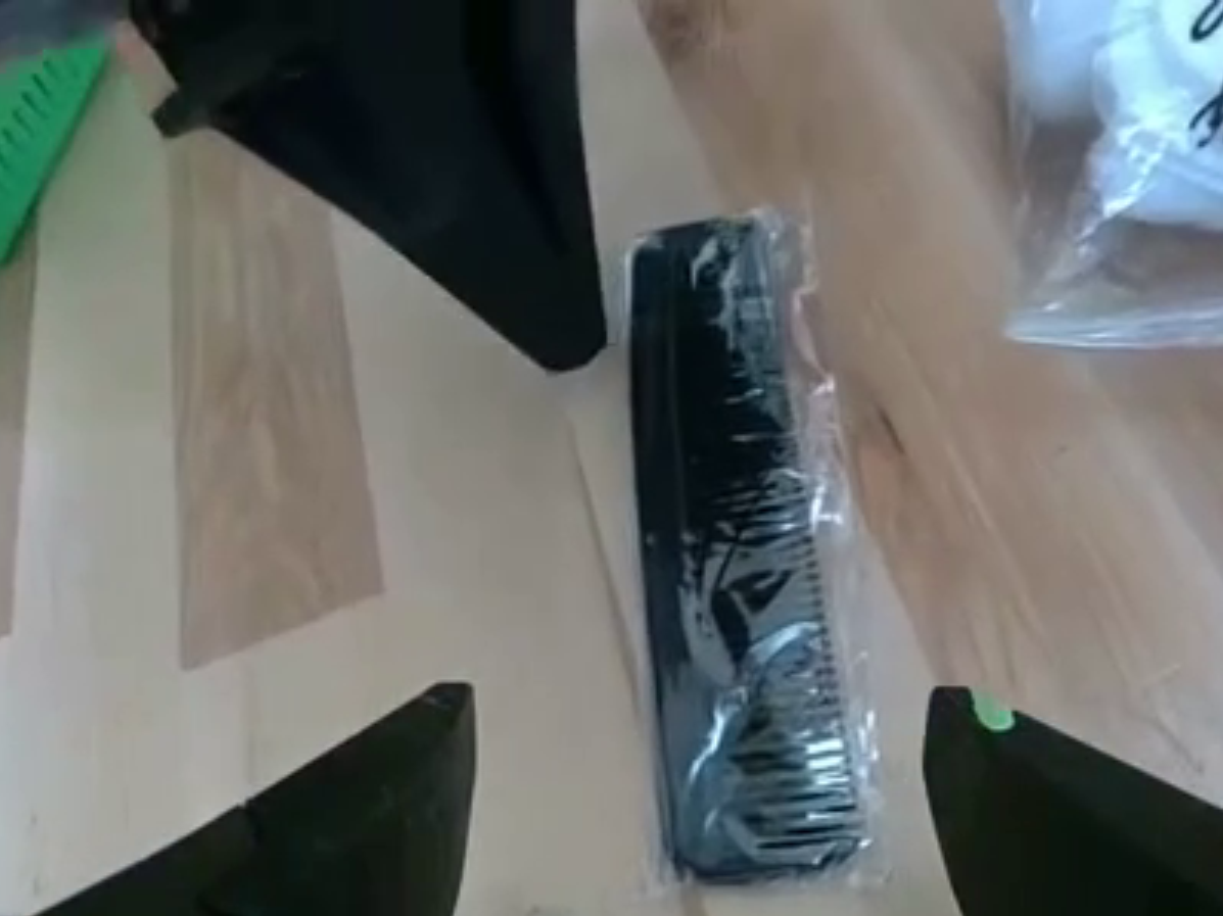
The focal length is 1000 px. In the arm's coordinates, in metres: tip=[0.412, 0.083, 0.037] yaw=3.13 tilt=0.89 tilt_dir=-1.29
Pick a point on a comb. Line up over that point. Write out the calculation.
Comb: pixel (746, 675)
Spot straight below the gripper: (784, 820)
Gap right in the picture ~ -0.004 m
Gap up in the picture ~ 0.023 m
Picture right, in the arm's axes = (cos(yaw), sin(yaw)) = (cos(3.13), sin(3.13)) = (-1.000, 0.012)
Picture up, in the arm's axes = (-sin(yaw), cos(yaw)) = (-0.012, -1.000)
Move = gap right * picture right + gap up * picture up = -0.004 * (-1.000, 0.012) + 0.023 * (-0.012, -1.000) = (0.004, -0.023) m
Target = tip + move = (0.412, 0.083) + (0.004, -0.023) = (0.416, 0.060) m
Distance to move = sqrt(0.004**2 + (-0.023)**2) = 0.023 m
Already lined up (within 0.02 m)? 0.023 >= 0.02, so no
